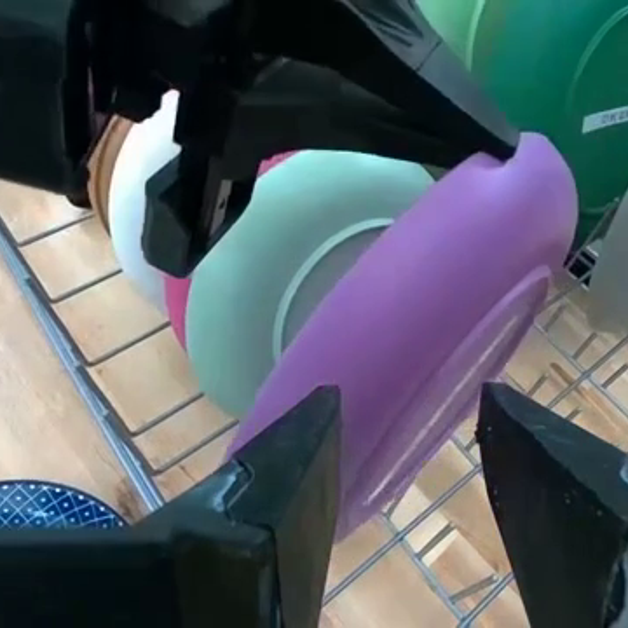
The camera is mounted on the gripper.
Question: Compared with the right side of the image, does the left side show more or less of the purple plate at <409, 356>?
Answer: less

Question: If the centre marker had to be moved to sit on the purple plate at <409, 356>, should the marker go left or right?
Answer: right

